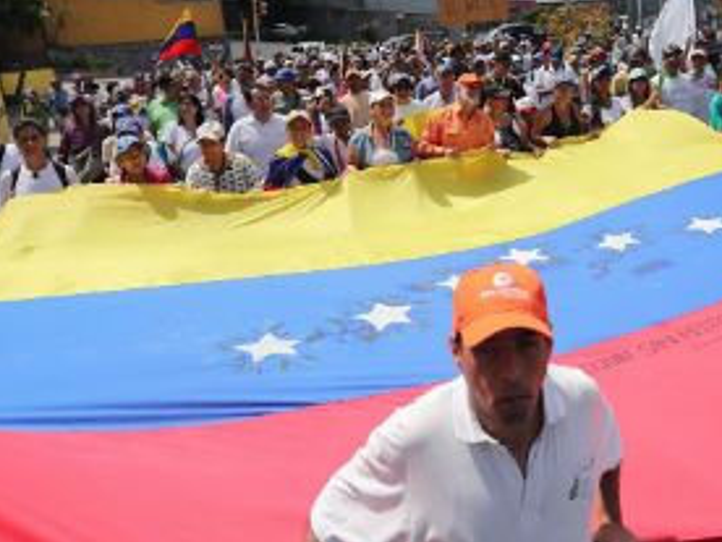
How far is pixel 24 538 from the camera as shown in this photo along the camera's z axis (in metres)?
2.67

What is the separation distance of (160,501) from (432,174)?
422 centimetres

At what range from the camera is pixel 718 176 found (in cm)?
613

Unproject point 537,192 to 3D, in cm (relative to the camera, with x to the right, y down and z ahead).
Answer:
(138, -61, 647)

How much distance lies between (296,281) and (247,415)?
1.64 metres

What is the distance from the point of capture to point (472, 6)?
35.4 meters

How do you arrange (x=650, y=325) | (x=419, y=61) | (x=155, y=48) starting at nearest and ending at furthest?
(x=650, y=325) < (x=419, y=61) < (x=155, y=48)

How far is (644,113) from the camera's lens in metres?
6.98

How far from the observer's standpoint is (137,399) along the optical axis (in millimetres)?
3987

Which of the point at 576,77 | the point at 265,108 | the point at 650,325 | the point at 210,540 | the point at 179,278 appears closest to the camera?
the point at 210,540

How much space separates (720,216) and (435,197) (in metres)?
2.16

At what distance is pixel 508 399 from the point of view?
1827 mm

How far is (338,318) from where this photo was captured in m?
4.78

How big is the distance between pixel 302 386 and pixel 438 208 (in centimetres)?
273

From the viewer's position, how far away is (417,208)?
642cm

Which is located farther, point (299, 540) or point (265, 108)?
point (265, 108)

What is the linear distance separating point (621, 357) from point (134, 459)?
2.18 m

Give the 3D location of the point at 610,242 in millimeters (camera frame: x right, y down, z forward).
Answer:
(1662, -188, 5452)

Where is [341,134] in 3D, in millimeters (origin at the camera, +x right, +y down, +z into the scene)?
(-165, -1332, 8344)

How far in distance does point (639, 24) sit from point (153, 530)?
2956 centimetres

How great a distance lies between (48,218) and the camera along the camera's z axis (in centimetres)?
620

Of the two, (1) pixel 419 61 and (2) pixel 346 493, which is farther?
(1) pixel 419 61

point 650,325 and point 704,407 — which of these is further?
point 650,325
